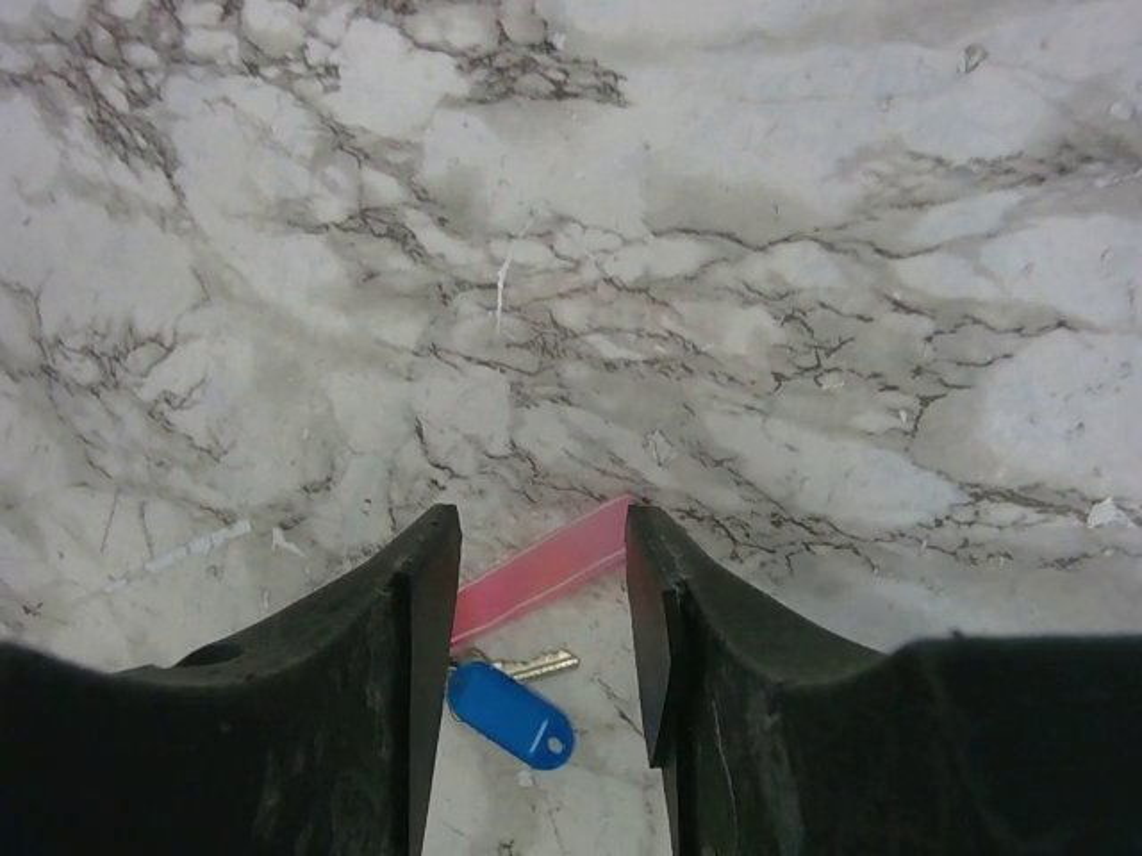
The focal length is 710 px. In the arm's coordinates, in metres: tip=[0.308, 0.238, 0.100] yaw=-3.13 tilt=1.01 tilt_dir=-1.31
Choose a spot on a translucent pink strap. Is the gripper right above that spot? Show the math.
Translucent pink strap: at (577, 553)
Going straight down, the gripper lands at: (644, 507)
Gap right in the picture ≈ -0.022 m
Gap up in the picture ≈ -0.015 m
Picture right, in the arm's axes = (cos(yaw), sin(yaw)) = (cos(-3.13), sin(-3.13)) = (-1.000, -0.012)
Picture up, in the arm's axes = (-sin(yaw), cos(yaw)) = (0.012, -1.000)
Move = gap right × picture right + gap up × picture up = -0.022 × (-1.000, -0.012) + (-0.015) × (0.012, -1.000) = (0.022, 0.015) m
Target = tip + move = (0.308, 0.238) + (0.022, 0.015) = (0.330, 0.253) m
Length of the move = √(0.022² + 0.015²) = 0.027 m
Lined up (within 0.02 m)? 0.027 ≥ 0.02, so no
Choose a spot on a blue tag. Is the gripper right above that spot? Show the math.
Blue tag: at (489, 699)
Going straight down, the gripper lands at: (644, 507)
Gap right in the picture ≈ -0.055 m
Gap up in the picture ≈ -0.065 m
Picture right, in the arm's axes = (cos(yaw), sin(yaw)) = (cos(-3.13), sin(-3.13)) = (-1.000, -0.012)
Picture up, in the arm's axes = (-sin(yaw), cos(yaw)) = (0.012, -1.000)
Move = gap right × picture right + gap up × picture up = -0.055 × (-1.000, -0.012) + (-0.065) × (0.012, -1.000) = (0.054, 0.066) m
Target = tip + move = (0.308, 0.238) + (0.054, 0.066) = (0.362, 0.304) m
Length of the move = √(0.054² + 0.066²) = 0.085 m
Lined up (within 0.02 m)? 0.085 ≥ 0.02, so no
